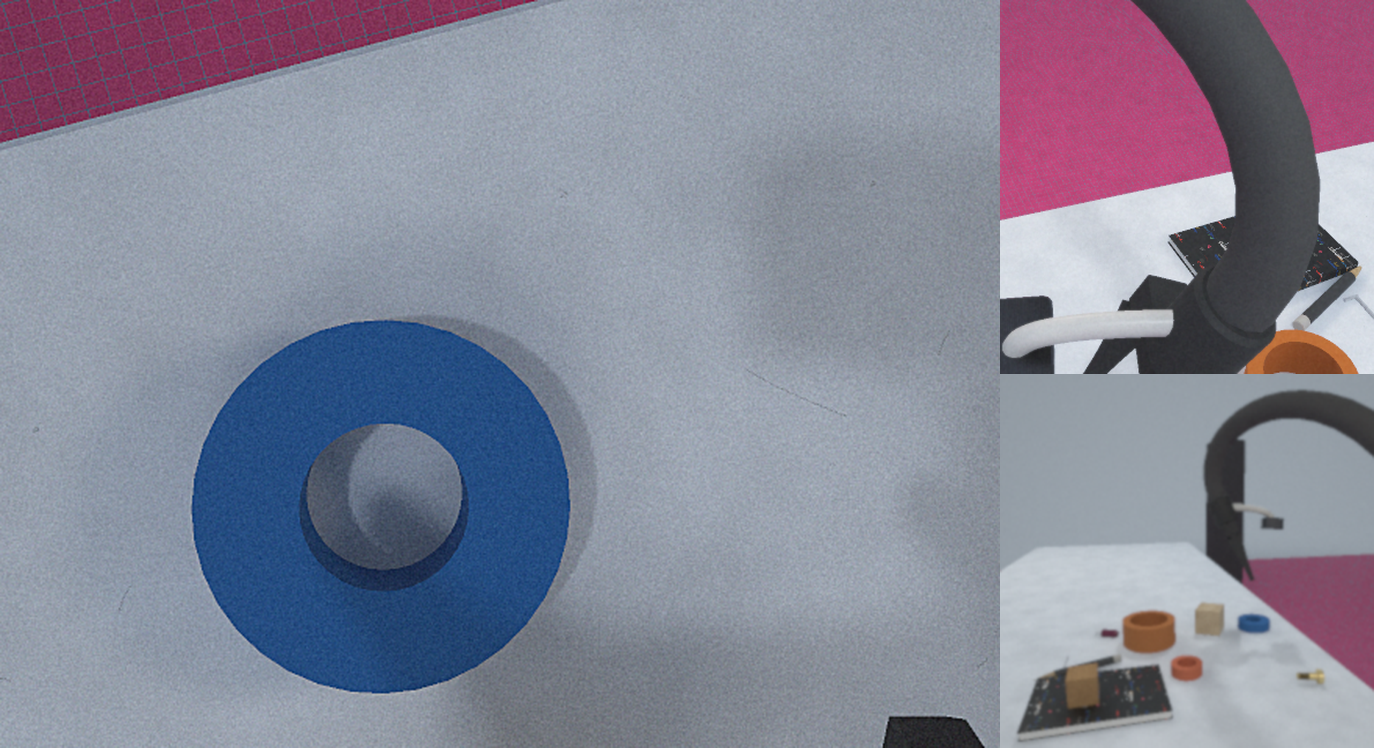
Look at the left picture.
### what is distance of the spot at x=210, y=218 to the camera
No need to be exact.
approx. 21 cm

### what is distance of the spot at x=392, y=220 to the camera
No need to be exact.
approx. 21 cm

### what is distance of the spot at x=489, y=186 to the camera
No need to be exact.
approx. 21 cm

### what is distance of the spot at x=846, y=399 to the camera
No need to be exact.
approx. 22 cm

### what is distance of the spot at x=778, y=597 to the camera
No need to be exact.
approx. 22 cm

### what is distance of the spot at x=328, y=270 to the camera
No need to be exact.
approx. 21 cm

